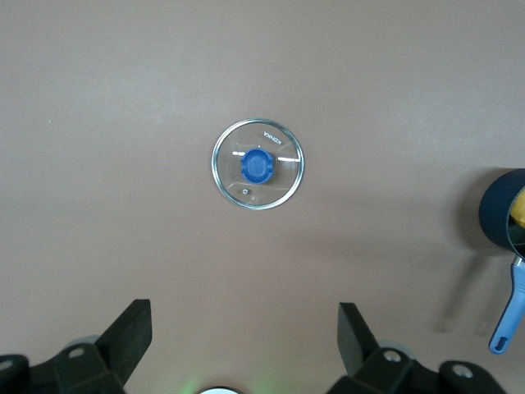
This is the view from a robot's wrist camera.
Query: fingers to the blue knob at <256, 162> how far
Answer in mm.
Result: 404 millimetres.
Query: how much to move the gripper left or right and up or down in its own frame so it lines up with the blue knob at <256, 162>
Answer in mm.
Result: Left: 5 millimetres; up: 94 millimetres.
